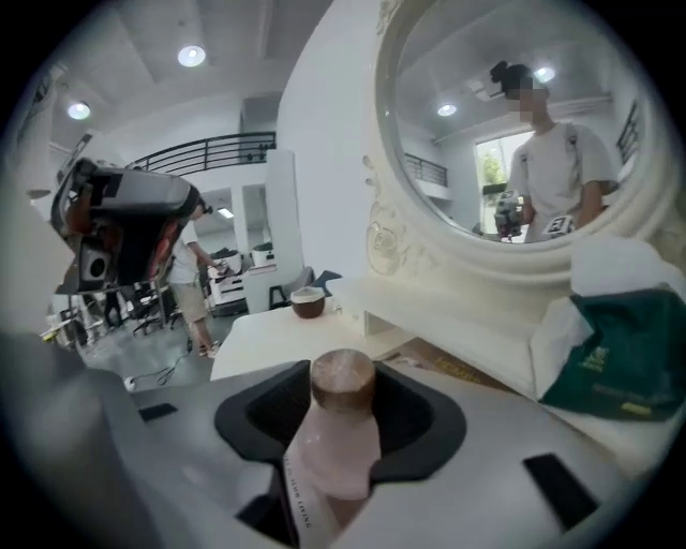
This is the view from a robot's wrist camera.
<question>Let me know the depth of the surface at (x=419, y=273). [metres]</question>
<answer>0.297 metres.</answer>
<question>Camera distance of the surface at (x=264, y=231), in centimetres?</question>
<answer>336.1 centimetres.</answer>
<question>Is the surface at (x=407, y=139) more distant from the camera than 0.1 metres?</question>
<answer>Yes.</answer>
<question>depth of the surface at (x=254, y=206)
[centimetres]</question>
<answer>316.9 centimetres.</answer>
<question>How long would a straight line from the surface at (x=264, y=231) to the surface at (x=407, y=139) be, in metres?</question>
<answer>3.717 metres.</answer>
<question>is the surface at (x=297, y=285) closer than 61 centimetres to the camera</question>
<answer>No.</answer>
